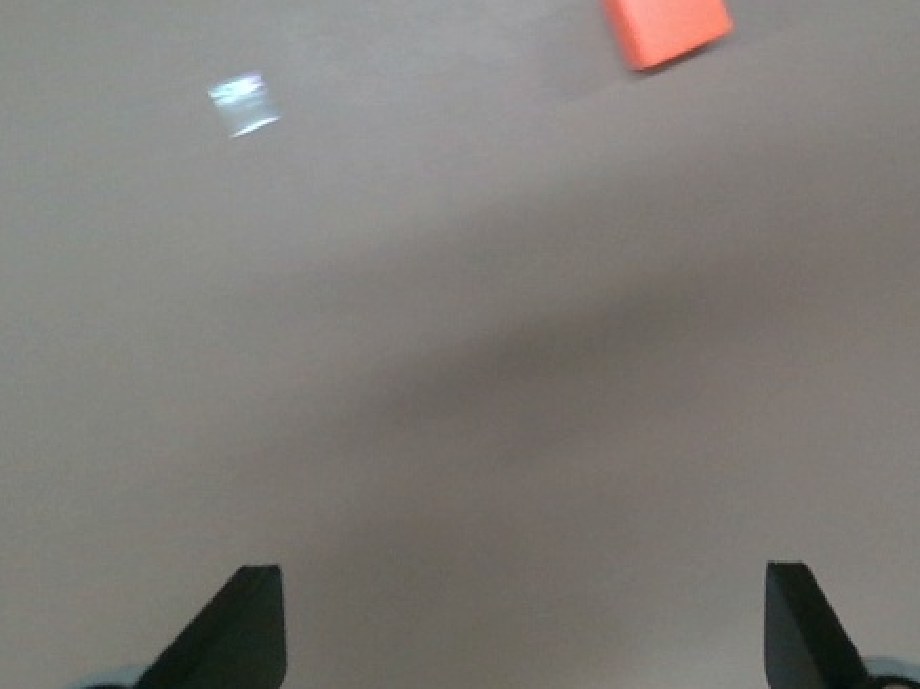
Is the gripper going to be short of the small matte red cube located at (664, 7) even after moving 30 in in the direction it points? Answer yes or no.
no
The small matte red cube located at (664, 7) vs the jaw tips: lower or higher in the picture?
higher
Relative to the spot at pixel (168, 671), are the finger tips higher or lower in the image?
higher
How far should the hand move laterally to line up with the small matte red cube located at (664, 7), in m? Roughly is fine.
0.05 m right
